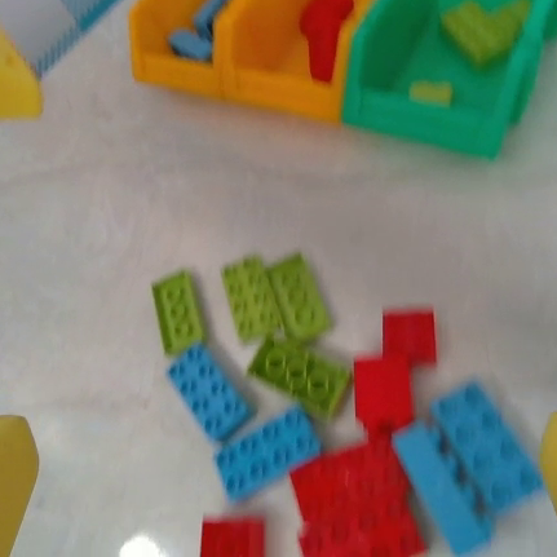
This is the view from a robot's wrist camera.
[INFO] end effector to the orange bin at x=272, y=88 axial: 37.4 cm
[INFO] approach-axis distance from the gripper tips to the blue brick at x=253, y=460: 14.9 cm
[INFO] the blue brick at x=253, y=460 left/right of gripper: Left
[INFO] left-right and up-down from the tool axis to the orange bin at x=272, y=88: 0.9 cm left; 0.5 cm up
